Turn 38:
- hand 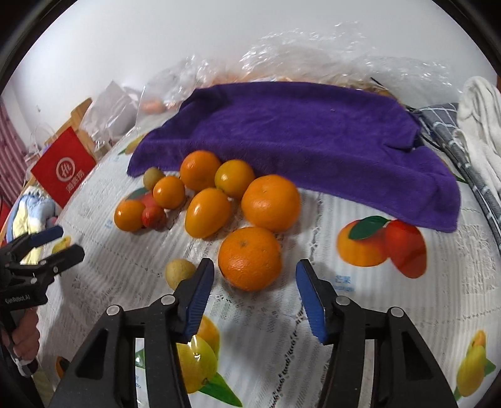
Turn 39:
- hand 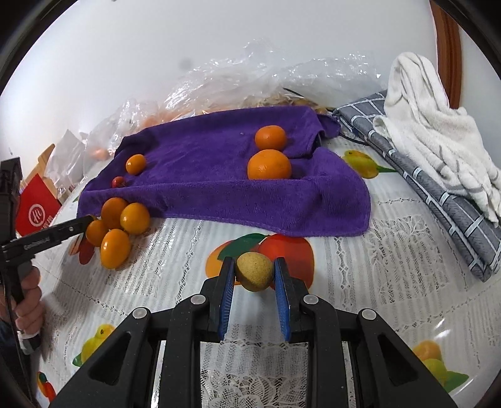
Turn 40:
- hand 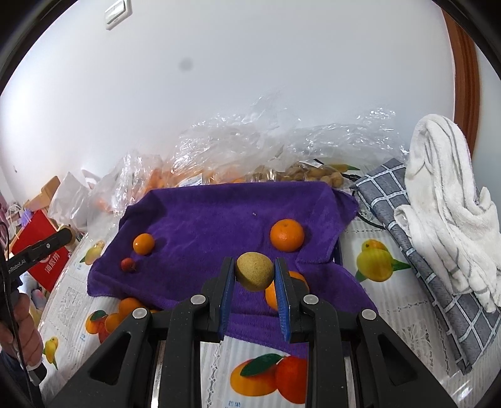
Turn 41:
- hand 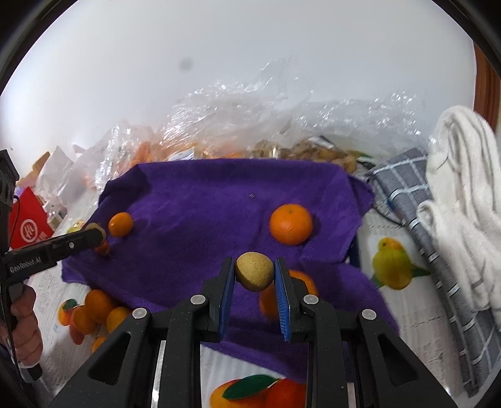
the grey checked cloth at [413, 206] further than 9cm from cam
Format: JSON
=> {"estimate": true}
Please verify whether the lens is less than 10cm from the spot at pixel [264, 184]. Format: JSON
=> {"estimate": false}
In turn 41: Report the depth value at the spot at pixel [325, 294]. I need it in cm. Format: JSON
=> {"estimate_cm": 13.9}
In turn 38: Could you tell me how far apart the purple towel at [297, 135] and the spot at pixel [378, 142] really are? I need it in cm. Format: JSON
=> {"estimate_cm": 10.3}
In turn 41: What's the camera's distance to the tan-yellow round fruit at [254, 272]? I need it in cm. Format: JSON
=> {"estimate_cm": 10.7}
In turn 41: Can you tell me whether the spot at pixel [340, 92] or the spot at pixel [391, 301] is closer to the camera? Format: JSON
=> {"estimate": "spot at pixel [391, 301]"}
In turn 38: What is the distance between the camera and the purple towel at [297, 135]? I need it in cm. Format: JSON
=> {"estimate_cm": 21.3}
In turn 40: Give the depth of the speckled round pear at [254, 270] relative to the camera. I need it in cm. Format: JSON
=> {"estimate_cm": 10.7}
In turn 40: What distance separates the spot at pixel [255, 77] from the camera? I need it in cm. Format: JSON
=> {"estimate_cm": 29.5}
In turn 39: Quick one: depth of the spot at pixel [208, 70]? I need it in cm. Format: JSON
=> {"estimate_cm": 31.0}
